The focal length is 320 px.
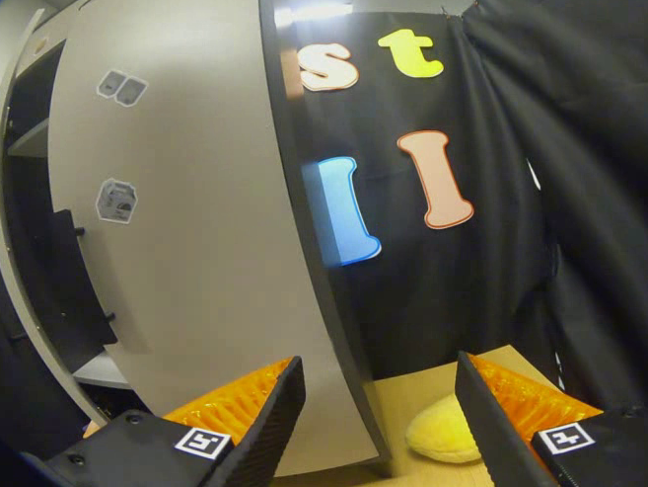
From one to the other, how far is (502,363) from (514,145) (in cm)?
73.3

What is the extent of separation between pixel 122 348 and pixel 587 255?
948mm

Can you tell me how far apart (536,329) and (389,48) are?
1.172m

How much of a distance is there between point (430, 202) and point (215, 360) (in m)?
0.693

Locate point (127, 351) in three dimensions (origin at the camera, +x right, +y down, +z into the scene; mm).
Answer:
(-219, 132, 276)

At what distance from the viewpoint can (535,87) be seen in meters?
0.626

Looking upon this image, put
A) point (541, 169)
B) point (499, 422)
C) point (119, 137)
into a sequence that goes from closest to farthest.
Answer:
point (499, 422) → point (119, 137) → point (541, 169)

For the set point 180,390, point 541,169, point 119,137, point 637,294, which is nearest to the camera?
point 119,137

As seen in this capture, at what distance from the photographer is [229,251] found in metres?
0.273

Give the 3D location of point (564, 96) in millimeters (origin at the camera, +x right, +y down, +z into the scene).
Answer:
(583, -418, 529)

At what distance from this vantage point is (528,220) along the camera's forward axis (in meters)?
0.778

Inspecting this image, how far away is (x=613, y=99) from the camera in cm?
38.1

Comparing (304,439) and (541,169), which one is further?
(541,169)

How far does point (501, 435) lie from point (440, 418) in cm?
50.0

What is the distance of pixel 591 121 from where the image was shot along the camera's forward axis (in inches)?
18.74

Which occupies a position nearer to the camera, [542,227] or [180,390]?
[180,390]

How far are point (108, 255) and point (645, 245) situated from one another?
89.0 cm

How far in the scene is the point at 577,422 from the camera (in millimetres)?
57

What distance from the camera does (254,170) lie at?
0.267 meters

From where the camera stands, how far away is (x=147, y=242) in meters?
0.256

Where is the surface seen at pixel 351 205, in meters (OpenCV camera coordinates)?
(0.066, -0.102, 0.749)

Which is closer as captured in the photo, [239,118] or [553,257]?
[239,118]

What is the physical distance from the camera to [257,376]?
0.131m
